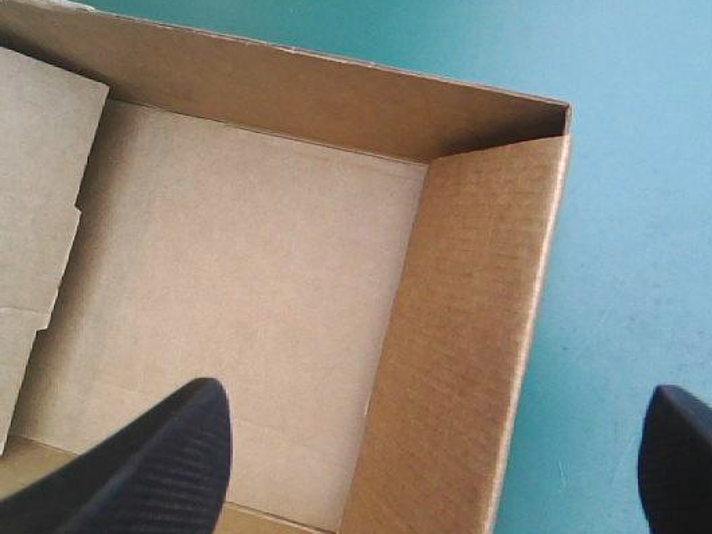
Question: In the left-right direction, how far is the brown cardboard box at (315,232) from the fingers?
Answer: Left by 5.9 cm

Question: What's the remaining forward stroke to the brown cardboard box at (315,232)?
Answer: 21.2 cm

